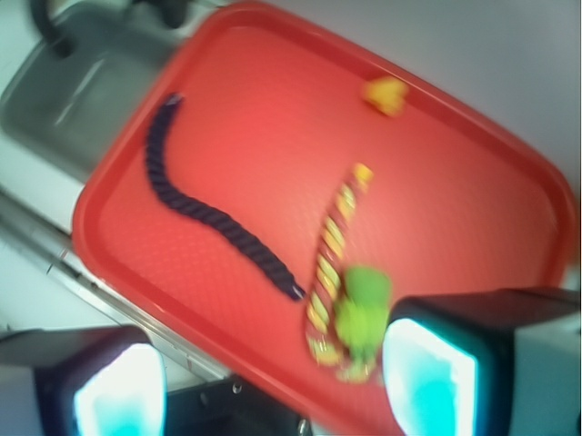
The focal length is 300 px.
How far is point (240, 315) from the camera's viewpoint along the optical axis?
24.5 cm

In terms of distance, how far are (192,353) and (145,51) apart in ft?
0.92

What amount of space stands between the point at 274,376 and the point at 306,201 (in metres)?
0.14

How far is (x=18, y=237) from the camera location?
0.825ft

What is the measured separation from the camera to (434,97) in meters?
0.26

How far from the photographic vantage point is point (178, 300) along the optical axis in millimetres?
247

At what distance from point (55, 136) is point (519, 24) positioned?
0.48 m

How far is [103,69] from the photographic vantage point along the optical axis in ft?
0.90

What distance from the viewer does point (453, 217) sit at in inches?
10.08

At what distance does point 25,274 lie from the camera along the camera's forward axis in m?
0.25

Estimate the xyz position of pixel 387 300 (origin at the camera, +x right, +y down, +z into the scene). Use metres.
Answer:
(0.083, 0.058, 0.222)

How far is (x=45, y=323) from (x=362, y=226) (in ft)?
0.94

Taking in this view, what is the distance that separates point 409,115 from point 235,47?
6.82 inches

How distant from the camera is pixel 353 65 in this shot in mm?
270

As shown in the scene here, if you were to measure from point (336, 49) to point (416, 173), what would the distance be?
13.4 cm

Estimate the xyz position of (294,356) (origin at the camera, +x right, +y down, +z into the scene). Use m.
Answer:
(0.014, 0.108, 0.240)

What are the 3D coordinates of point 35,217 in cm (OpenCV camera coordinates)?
(-21.8, -0.4, 25.6)

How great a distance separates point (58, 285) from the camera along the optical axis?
247 millimetres
